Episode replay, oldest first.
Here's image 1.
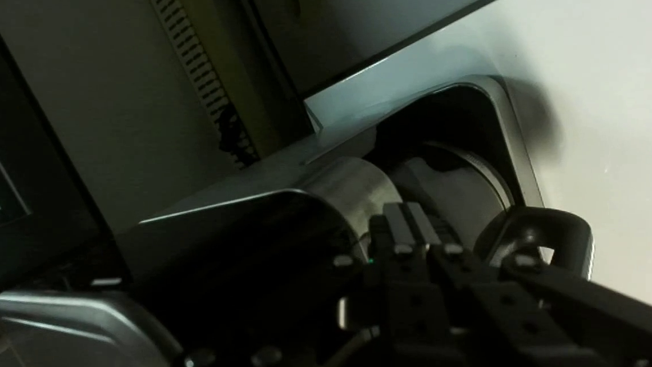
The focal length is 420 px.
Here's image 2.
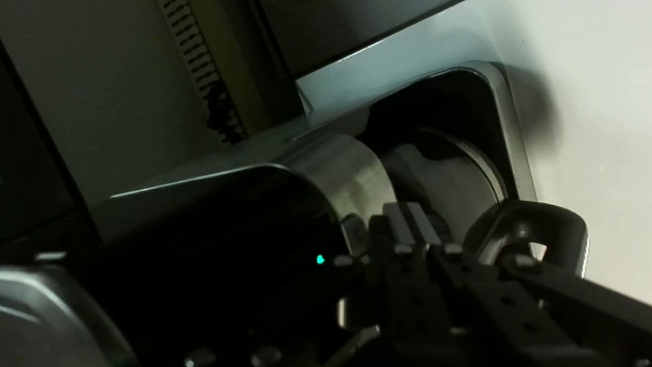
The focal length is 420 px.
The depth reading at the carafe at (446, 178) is 0.355 meters.
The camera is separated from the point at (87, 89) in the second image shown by 0.515 meters.
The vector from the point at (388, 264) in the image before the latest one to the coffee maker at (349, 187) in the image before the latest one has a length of 0.094 meters.
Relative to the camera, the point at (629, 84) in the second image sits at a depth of 0.344 meters.
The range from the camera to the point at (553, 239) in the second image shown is 0.295 meters.
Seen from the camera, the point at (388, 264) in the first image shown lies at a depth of 0.123 meters.
